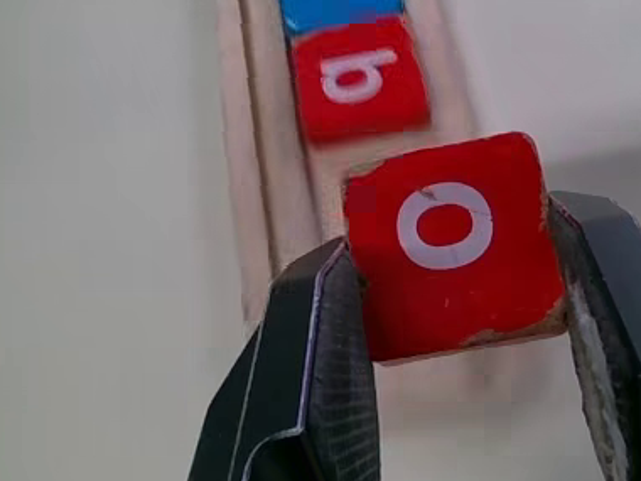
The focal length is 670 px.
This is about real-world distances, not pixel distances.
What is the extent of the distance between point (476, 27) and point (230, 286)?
0.095m

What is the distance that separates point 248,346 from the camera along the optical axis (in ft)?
0.248

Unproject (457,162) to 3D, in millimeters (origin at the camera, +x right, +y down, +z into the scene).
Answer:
(21, -12, 97)

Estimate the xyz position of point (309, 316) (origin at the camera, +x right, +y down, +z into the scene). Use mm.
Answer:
(-1, 9, 79)

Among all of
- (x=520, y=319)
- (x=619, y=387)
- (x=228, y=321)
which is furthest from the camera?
(x=228, y=321)

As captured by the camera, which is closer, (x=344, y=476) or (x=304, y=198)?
(x=344, y=476)

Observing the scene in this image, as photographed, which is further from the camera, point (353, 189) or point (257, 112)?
point (257, 112)

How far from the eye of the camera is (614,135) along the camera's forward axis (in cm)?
16.0

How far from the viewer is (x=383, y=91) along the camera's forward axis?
16.1cm

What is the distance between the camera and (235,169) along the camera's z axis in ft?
0.533

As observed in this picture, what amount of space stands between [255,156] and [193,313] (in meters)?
0.040

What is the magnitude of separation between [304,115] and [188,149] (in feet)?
0.102

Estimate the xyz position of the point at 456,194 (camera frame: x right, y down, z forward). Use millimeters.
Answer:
(20, -7, 96)

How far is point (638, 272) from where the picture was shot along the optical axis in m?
0.069

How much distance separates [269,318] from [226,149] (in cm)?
9.2

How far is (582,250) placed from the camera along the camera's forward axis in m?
0.079

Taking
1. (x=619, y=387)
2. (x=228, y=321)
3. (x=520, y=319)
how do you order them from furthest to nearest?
(x=228, y=321) > (x=520, y=319) > (x=619, y=387)

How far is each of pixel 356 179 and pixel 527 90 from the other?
0.288 feet

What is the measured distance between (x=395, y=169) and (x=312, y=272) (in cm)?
2.2

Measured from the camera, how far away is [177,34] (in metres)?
0.184

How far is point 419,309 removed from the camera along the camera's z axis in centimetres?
9.3

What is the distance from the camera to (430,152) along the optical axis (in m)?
0.099

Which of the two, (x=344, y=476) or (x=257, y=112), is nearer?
(x=344, y=476)
